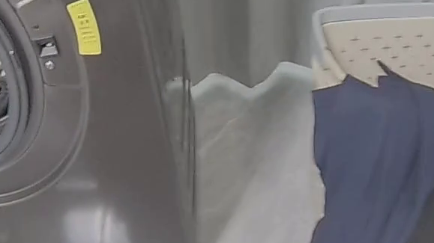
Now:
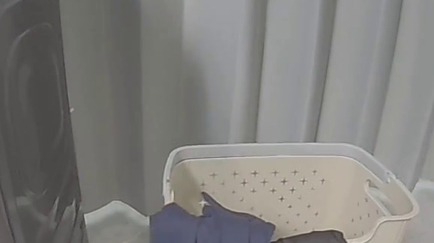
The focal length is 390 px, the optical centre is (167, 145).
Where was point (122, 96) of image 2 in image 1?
out of view
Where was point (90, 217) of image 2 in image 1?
[193, 94]
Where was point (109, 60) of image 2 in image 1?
out of view
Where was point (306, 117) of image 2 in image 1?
out of view
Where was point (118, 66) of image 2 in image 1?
out of view
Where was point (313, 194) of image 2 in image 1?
out of view
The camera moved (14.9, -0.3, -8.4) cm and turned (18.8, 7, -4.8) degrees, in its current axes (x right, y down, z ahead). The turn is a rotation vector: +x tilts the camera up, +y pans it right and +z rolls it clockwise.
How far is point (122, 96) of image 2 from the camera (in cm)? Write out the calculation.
Same point in image 1: out of view, so can't triangulate
Depth ≈ 97.0 cm
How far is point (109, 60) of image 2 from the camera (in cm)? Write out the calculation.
Same point in image 1: out of view, so can't triangulate
Depth ≈ 95.2 cm
